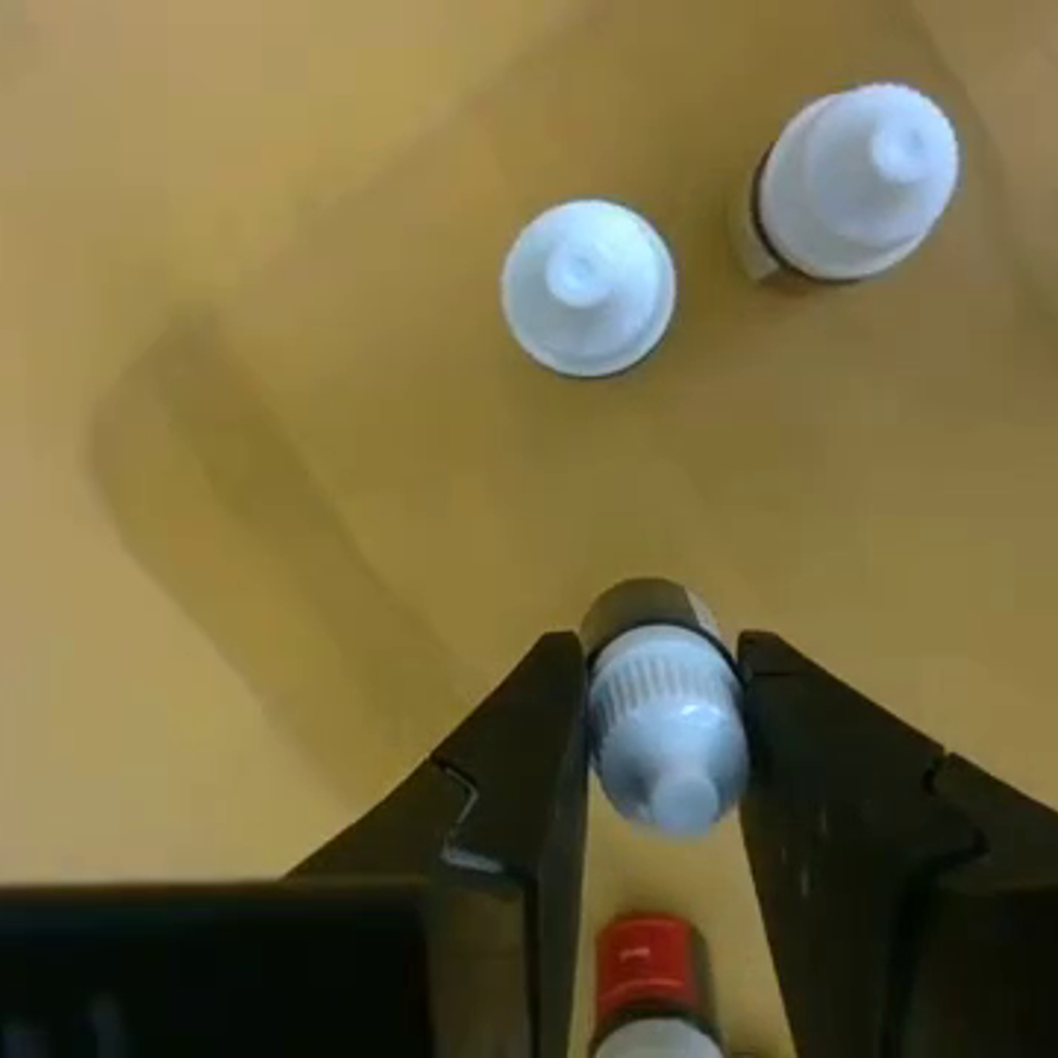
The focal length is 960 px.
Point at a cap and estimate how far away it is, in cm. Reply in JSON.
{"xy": [586, 280], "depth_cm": 8.7}
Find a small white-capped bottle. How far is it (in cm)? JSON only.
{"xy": [847, 192], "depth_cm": 8.7}
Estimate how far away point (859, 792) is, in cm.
7.3
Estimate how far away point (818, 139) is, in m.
0.087
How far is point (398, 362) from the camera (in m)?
0.133
